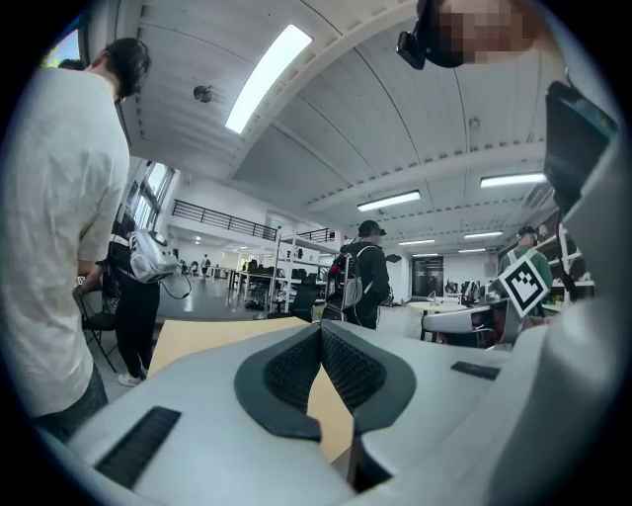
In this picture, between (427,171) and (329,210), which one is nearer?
(427,171)

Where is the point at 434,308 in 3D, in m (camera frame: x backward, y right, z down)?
(-1.879, 1.803, 0.873)

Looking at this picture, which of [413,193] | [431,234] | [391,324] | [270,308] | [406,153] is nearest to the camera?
[406,153]

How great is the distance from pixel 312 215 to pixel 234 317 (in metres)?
2.779

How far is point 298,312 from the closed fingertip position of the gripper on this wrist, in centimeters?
207.0

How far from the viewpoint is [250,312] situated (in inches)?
99.68

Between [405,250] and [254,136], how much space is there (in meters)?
5.682

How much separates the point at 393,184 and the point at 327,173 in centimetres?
109.1

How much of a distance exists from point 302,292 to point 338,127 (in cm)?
232.5

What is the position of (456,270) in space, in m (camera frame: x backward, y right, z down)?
(-4.562, 5.396, 0.698)

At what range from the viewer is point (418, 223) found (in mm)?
3793

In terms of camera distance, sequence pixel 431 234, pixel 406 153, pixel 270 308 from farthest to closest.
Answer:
pixel 431 234
pixel 270 308
pixel 406 153

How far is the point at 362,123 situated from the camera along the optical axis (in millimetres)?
1331

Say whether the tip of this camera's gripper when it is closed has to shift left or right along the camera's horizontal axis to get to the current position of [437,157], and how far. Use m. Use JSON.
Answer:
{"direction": "right", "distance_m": 1.671}

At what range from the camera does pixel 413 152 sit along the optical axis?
5.231 ft

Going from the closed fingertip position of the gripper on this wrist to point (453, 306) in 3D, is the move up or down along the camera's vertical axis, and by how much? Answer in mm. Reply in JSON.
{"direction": "down", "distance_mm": 868}

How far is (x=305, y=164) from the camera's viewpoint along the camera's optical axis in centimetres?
213.2

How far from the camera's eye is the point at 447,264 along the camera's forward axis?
4.788m

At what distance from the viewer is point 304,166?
217.9cm

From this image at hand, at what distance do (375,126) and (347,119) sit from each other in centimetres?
34.1

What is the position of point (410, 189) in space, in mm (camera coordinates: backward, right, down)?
(-2411, 1720, -1184)

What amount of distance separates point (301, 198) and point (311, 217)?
64.4cm

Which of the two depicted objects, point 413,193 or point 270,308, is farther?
point 270,308

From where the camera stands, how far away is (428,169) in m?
1.713

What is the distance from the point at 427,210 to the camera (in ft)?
10.047

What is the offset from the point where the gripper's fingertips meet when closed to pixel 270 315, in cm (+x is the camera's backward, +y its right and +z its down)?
(-186.0, -69.2, 84.8)

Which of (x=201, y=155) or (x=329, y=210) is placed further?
(x=329, y=210)
